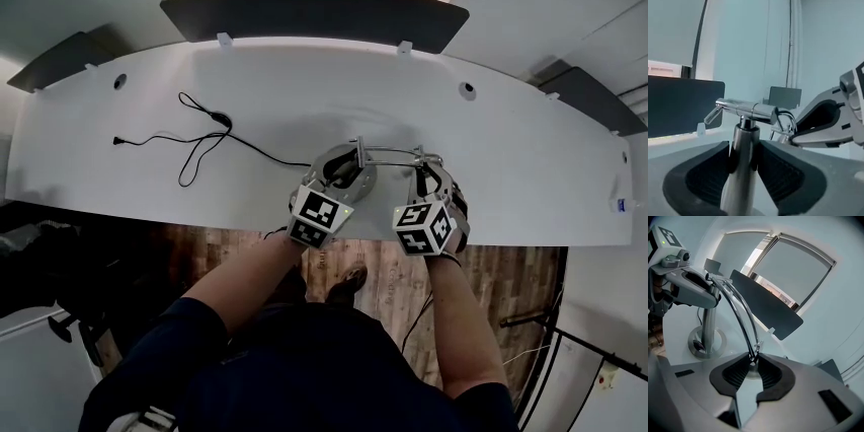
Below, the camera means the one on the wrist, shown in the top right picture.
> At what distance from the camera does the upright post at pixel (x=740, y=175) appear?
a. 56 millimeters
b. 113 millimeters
b
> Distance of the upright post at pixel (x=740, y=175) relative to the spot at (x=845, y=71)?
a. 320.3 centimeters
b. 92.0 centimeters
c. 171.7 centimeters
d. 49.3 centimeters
c
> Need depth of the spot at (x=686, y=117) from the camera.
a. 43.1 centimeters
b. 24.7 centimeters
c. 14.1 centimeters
a
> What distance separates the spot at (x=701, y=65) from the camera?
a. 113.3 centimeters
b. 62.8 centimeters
b
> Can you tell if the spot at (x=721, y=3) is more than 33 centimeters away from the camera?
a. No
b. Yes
b
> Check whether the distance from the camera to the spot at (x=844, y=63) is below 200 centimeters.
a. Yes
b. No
a
